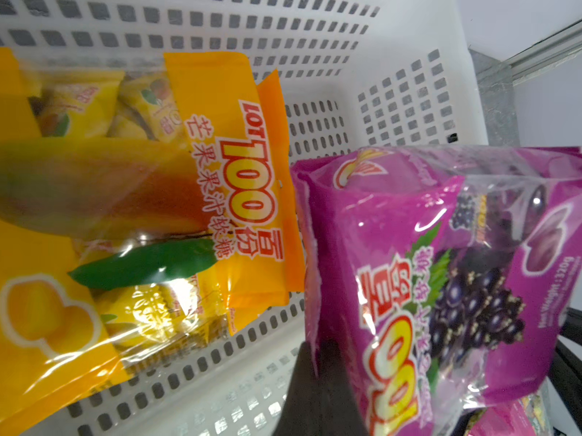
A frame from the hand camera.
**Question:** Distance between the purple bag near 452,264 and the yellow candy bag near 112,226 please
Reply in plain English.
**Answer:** About 0.146 meters apart.

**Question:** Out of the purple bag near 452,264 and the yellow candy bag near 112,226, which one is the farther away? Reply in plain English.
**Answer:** I'd go with the yellow candy bag.

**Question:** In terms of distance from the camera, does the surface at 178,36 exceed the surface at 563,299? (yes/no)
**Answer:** yes

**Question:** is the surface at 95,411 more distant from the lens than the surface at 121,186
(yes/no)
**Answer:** yes

